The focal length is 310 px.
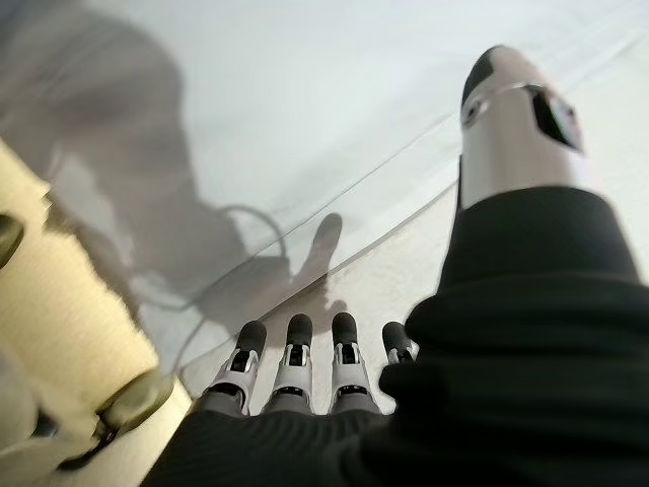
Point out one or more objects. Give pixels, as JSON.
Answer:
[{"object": "white cloth", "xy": [305, 122]}]

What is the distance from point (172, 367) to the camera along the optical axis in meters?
0.27

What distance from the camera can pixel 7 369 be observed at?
446 millimetres

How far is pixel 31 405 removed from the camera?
1.453ft

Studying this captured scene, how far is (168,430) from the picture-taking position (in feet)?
1.56

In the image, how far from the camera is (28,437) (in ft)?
1.42
